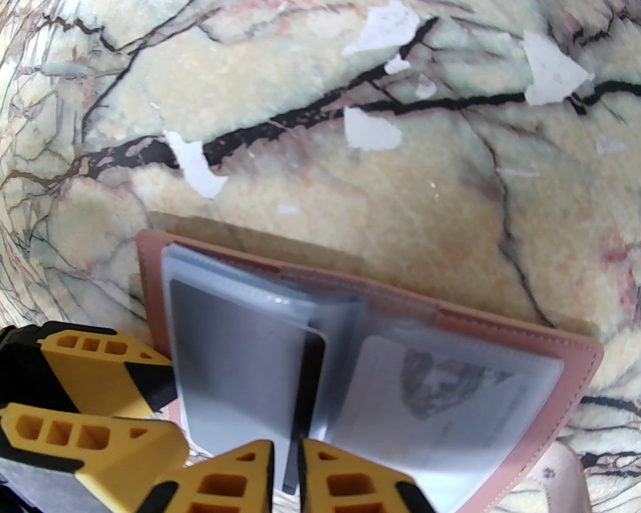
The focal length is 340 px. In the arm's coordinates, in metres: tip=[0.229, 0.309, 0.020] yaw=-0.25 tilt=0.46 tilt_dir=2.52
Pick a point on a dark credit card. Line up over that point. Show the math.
Dark credit card: pixel (306, 381)
Where the gripper would land: (302, 416)
Gap right in the image ≈ 0.000 m
Gap up in the image ≈ 0.015 m
Image right, in the arm's axes = (cos(yaw), sin(yaw)) = (cos(-0.25), sin(-0.25)) = (0.969, -0.247)
Image up, in the arm's axes = (-sin(yaw), cos(yaw)) = (0.247, 0.969)
Move = gap right × image right + gap up × image up = 0.000 × (0.969, -0.247) + 0.015 × (0.247, 0.969) = (0.004, 0.015) m
New position = tip + move = (0.229, 0.309) + (0.004, 0.015) = (0.233, 0.324) m
Distance to move = √(0.004² + 0.015²) = 0.016 m
Already lined up (within 0.02 m)? 0.016 < 0.02, so yes
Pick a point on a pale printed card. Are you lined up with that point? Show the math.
Pale printed card: pixel (441, 396)
Where the gripper would land: (302, 416)
Gap right in the image ≈ 0.038 m
Gap up in the image ≈ 0.017 m
Image right, in the arm's axes = (cos(yaw), sin(yaw)) = (cos(-0.25), sin(-0.25)) = (0.969, -0.247)
Image up, in the arm's axes = (-sin(yaw), cos(yaw)) = (0.247, 0.969)
Move = gap right × image right + gap up × image up = 0.038 × (0.969, -0.247) + 0.017 × (0.247, 0.969) = (0.041, 0.007) m
New position = tip + move = (0.229, 0.309) + (0.041, 0.007) = (0.270, 0.316) m
Distance to move = √(0.041² + 0.007²) = 0.042 m
Lined up (within 0.02 m)? 0.042 ≥ 0.02, so no
